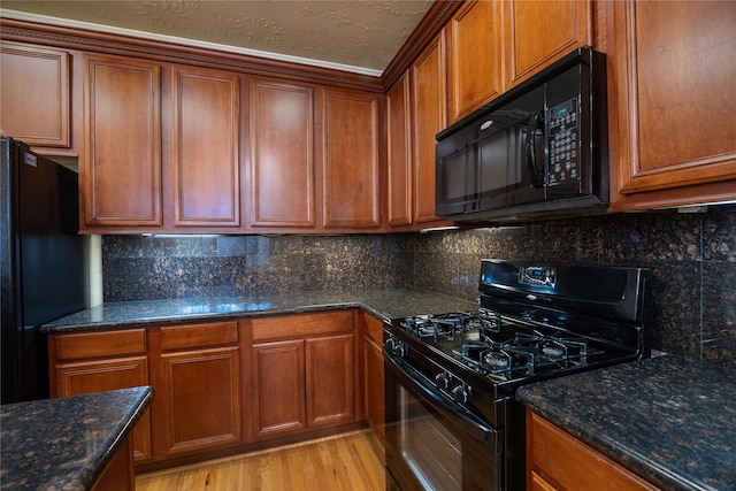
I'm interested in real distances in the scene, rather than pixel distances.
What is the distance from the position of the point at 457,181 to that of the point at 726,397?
1.10 meters

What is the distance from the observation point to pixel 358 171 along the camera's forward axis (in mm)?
2457

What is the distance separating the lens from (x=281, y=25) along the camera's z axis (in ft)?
6.57

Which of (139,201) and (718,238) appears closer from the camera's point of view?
(718,238)

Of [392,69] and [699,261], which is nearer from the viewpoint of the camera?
[699,261]

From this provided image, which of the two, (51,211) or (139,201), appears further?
(139,201)

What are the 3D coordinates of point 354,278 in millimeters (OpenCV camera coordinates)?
(-107, 270, 2736)

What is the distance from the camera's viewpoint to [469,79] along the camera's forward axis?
59.6 inches

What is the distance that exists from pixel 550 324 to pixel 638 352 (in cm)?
32

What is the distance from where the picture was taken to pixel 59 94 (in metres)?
1.87

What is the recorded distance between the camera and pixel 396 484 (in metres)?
1.52

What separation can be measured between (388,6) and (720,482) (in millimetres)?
2177

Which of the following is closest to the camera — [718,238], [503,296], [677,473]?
[677,473]

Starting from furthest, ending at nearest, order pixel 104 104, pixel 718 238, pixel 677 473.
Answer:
pixel 104 104, pixel 718 238, pixel 677 473

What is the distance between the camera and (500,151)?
128cm

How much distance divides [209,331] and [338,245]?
1137 millimetres

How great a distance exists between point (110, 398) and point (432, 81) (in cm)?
187

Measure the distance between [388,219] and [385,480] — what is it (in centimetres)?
159

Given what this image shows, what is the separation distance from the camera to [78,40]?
6.18ft

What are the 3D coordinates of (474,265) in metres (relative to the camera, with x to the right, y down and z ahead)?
(0.63, 0.12, 2.01)

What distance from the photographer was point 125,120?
6.51 feet

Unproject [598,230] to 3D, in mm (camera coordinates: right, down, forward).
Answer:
(898, -58, 1317)

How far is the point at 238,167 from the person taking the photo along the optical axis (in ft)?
7.19
